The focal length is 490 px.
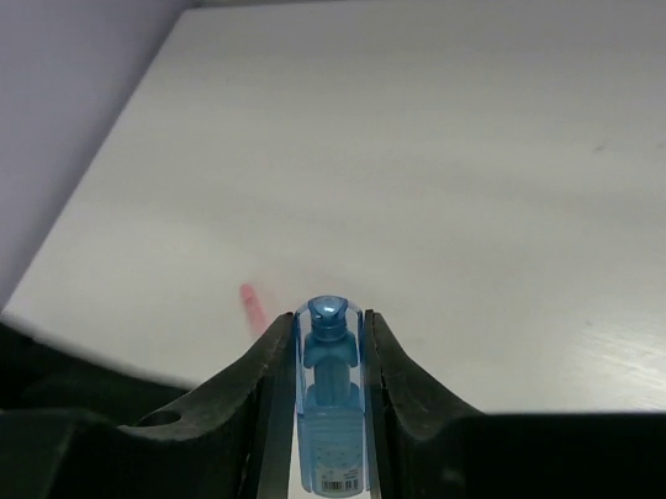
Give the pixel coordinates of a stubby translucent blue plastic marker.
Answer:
[327, 414]

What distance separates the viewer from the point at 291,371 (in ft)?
0.42

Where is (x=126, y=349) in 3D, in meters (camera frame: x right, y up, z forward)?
(-0.219, -0.106, 0.519)

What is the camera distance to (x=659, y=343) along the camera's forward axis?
1.065 feet

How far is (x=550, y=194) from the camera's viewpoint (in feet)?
1.33

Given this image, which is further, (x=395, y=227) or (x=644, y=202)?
(x=395, y=227)

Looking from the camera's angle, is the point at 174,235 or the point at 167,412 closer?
the point at 167,412

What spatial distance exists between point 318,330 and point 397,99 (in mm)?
431

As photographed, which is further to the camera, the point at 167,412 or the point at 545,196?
the point at 545,196

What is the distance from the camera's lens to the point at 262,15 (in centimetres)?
70.2

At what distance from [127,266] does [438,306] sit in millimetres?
372

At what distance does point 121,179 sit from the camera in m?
0.66

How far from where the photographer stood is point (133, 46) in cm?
73.8

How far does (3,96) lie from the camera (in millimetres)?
617

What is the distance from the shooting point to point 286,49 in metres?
0.64

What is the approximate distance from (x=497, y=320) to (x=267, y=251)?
23.9 centimetres

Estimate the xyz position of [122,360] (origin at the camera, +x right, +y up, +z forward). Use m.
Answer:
(-0.221, -0.117, 0.514)

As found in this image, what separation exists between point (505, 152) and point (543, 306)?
152 millimetres
